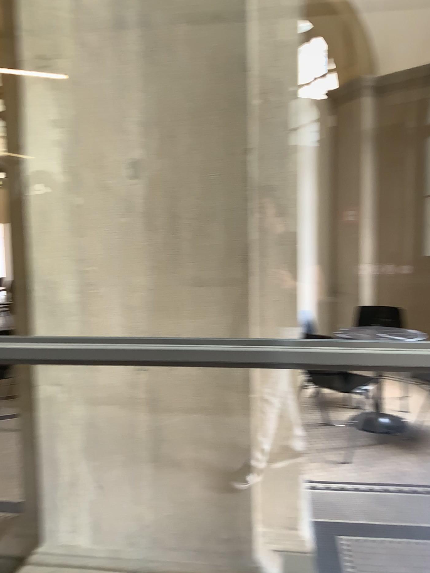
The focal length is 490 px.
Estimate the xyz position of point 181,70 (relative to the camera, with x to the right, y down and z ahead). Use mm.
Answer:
(-117, -755, 1710)

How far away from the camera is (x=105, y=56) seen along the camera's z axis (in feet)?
5.70

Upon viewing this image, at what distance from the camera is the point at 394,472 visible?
303 cm

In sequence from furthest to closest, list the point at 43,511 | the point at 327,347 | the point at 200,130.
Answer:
the point at 43,511, the point at 200,130, the point at 327,347

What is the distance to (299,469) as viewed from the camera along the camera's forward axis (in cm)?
198

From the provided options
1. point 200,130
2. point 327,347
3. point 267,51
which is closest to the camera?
point 327,347

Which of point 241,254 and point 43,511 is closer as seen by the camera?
point 241,254

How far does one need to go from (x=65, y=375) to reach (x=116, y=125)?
0.95m

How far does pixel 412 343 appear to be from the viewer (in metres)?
1.33

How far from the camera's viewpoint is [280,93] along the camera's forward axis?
1844 millimetres

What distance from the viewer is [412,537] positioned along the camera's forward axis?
2400 mm

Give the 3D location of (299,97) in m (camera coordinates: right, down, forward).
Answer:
(0.32, -0.71, 1.85)

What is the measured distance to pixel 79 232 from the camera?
1.81 metres

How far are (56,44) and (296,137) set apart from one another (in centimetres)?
93

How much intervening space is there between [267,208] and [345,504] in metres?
1.77

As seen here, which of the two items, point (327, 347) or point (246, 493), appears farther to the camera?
point (246, 493)

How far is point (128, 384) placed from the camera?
1.84 meters

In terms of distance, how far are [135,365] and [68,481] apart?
0.59 meters

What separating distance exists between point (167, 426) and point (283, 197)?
0.97 metres

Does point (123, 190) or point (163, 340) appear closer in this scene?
point (163, 340)

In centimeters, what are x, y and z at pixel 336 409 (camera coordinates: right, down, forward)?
(100, 101, 403)

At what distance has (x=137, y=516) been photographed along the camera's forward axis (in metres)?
1.88

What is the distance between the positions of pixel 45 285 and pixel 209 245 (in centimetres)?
64
